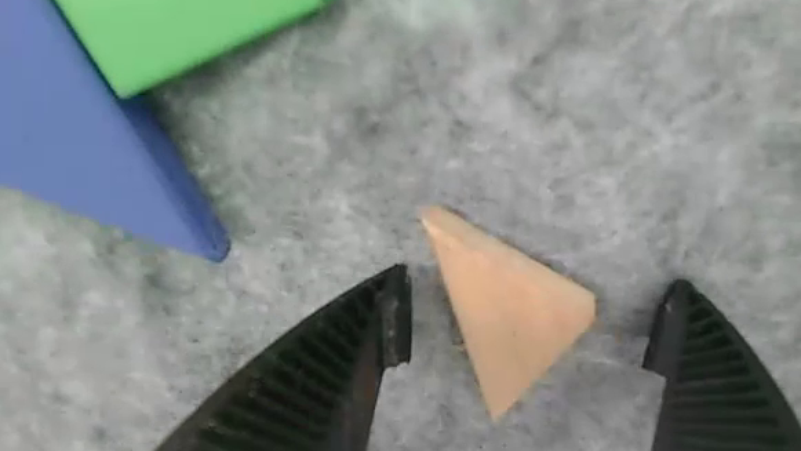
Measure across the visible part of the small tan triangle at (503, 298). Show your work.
Real size ≈ 2.1 cm
Endpoints: (456, 315), (564, 278)
Size in pixels = sqrt((564 - 456)^2 + (315 - 278)^2) = 114 px
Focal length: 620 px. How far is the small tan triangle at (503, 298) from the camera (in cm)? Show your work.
Distance = focal length * real size / size in pixels = 620 * 2.1 / 114 = 11.4 cm
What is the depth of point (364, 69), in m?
0.101
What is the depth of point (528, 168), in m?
0.108
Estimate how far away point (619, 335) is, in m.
0.124
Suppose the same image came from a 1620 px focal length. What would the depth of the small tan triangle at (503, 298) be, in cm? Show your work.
Distance = focal length * real size / size in pixels = 1620 * 2.1 / 114 = 29.8 cm
